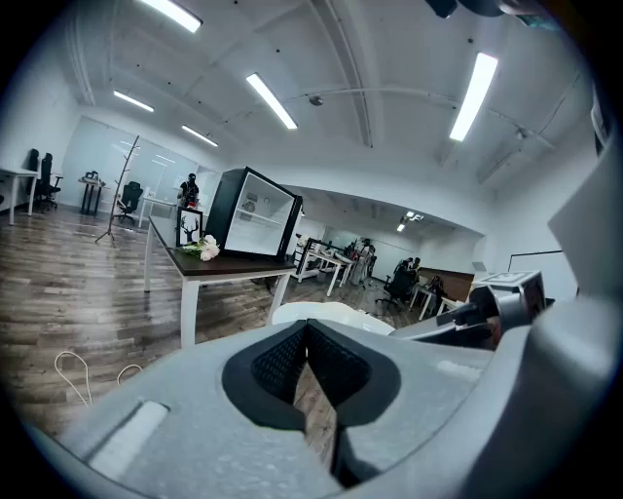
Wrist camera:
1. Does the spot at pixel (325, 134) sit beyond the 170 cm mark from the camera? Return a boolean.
True
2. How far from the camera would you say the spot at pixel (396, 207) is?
~270 cm.
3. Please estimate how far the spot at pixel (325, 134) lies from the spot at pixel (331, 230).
~310 cm.
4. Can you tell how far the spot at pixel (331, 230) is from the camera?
~523 cm.
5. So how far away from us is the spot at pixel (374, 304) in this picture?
~323 cm.
